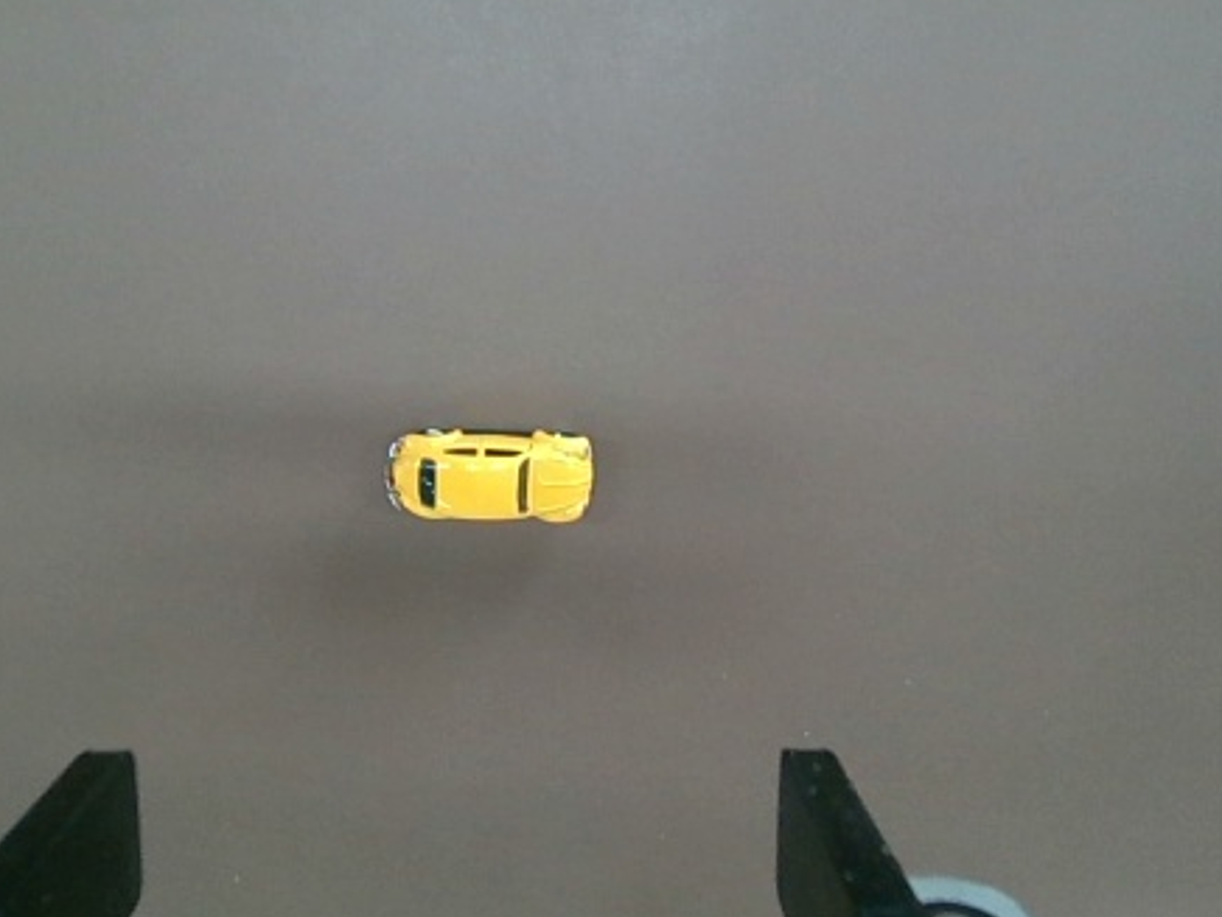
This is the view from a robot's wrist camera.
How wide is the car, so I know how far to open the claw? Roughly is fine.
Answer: about 5 centimeters
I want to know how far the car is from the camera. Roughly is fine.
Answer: about 56 centimeters
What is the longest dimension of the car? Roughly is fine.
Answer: about 11 centimeters
